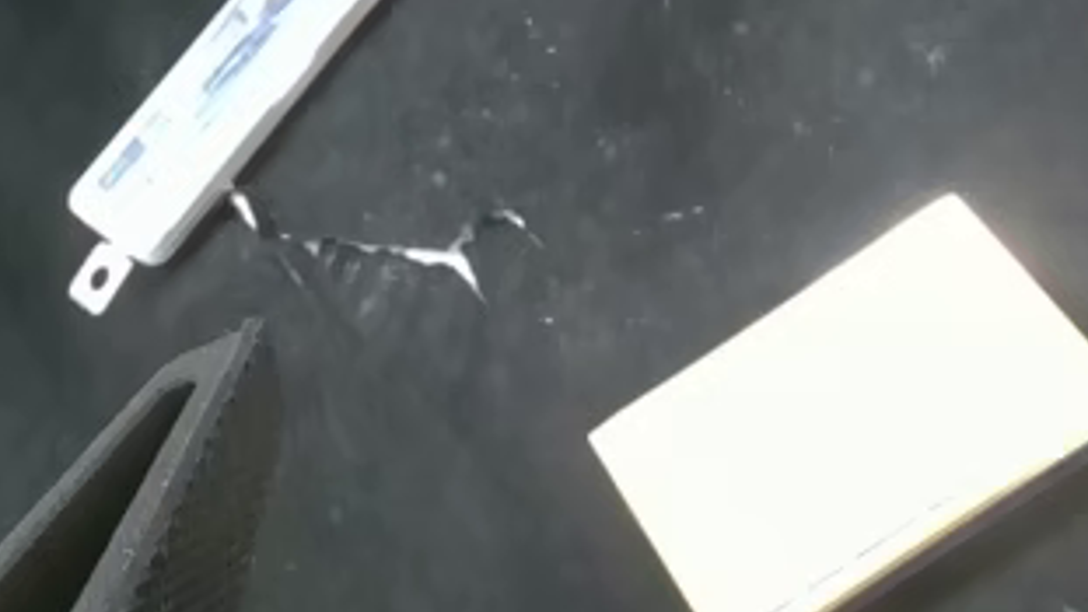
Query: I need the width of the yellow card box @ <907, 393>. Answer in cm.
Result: Approx. 6.1 cm
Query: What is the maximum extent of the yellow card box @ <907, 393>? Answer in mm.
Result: Approx. 95 mm
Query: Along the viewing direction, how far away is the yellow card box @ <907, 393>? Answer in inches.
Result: Approx. 9.3 in
